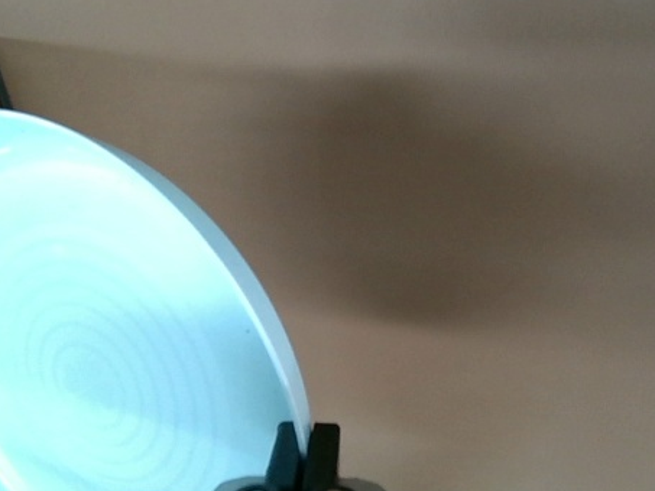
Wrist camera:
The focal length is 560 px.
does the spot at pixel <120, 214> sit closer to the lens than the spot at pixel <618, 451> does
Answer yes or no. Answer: Yes.
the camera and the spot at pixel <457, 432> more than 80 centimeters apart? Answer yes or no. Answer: No.
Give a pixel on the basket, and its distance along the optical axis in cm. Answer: Not in frame.
